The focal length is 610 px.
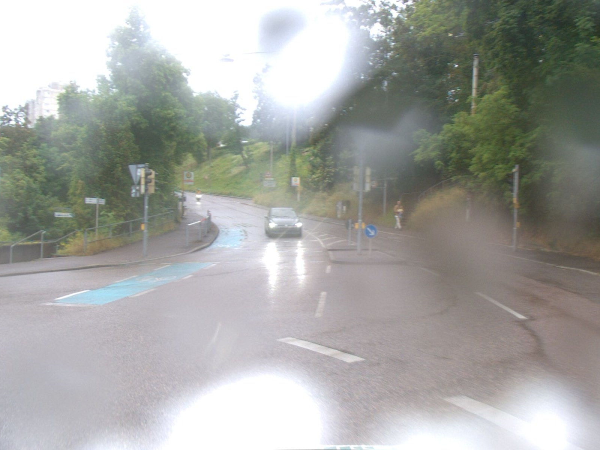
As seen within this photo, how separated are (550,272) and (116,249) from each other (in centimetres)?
1637

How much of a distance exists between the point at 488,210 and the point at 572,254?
10.7 meters

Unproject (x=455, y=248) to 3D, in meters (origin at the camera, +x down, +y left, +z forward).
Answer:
(0.94, -6.39, 24.77)

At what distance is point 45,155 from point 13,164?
3.86 m

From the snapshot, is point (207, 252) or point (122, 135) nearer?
point (207, 252)

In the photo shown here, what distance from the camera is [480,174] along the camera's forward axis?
88.4 feet

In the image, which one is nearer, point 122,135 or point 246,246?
point 246,246

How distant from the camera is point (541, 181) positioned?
2498 centimetres

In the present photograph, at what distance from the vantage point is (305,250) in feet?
77.1

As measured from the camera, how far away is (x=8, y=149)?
77348 millimetres

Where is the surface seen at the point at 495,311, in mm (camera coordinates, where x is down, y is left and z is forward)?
(1360, -3222, 9852)

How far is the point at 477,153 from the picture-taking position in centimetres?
2716

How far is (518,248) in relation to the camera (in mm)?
23990

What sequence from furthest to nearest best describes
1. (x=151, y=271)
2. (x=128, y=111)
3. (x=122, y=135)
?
(x=128, y=111)
(x=122, y=135)
(x=151, y=271)

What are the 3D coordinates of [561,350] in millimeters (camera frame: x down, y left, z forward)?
(1430, -3131, 7141)

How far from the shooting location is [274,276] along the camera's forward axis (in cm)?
1501

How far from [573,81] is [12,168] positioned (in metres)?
66.0

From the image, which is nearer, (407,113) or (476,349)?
(476,349)

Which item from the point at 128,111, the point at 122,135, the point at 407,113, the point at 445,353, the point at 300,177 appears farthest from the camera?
the point at 300,177

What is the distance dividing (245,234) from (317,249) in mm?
8445

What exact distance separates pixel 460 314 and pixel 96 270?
11744 millimetres

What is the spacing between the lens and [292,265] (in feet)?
58.3

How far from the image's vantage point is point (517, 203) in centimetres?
2365
